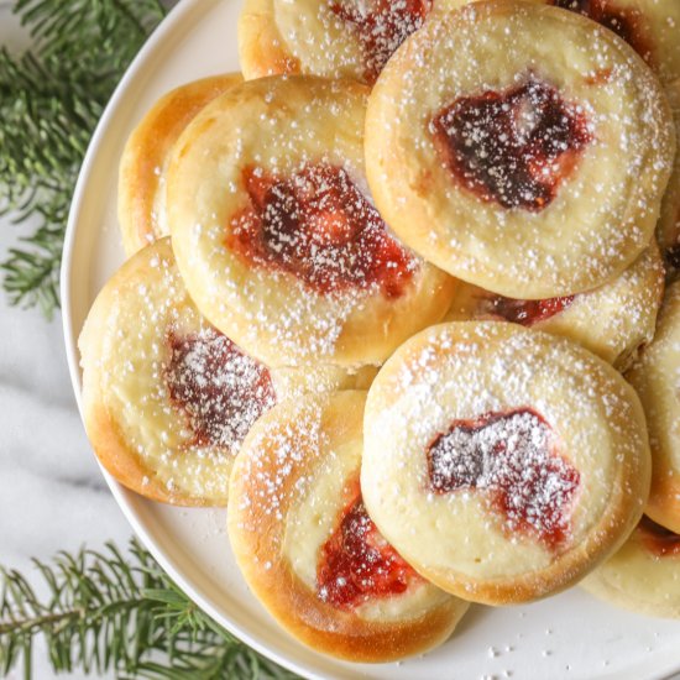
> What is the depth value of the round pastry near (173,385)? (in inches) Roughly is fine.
~18in
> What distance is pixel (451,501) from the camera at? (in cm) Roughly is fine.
~41cm
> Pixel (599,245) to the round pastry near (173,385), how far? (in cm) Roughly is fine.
~13cm
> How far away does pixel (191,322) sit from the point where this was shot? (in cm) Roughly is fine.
~44cm
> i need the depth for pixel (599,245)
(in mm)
~410mm
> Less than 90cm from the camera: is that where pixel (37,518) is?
yes
